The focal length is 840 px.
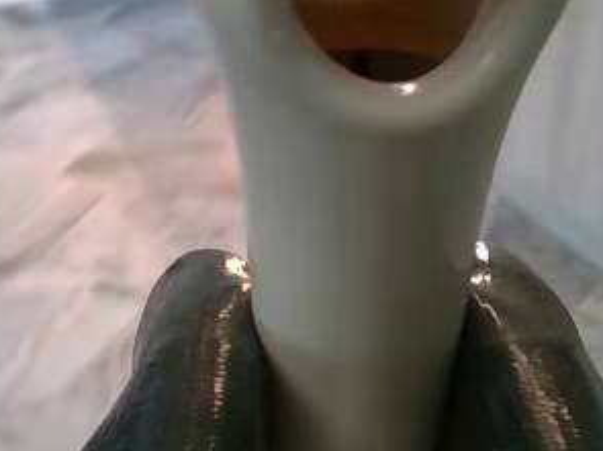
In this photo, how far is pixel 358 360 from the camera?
74mm

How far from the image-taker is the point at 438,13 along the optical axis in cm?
6.2

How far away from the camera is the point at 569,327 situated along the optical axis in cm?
7.7

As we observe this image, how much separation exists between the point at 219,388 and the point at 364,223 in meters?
0.020

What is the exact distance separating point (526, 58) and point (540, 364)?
26mm

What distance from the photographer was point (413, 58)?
0.208 ft

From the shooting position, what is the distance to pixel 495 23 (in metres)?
0.061

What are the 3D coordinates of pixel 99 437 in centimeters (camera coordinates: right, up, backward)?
(-1.7, -1.8, -7.0)

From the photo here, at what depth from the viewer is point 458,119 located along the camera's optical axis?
0.061 metres

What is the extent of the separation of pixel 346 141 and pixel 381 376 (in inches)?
0.97

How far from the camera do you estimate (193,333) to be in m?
0.077

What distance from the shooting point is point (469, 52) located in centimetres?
6.1

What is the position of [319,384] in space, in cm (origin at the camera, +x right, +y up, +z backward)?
(0.2, -1.5, -7.7)

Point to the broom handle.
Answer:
[358, 119]
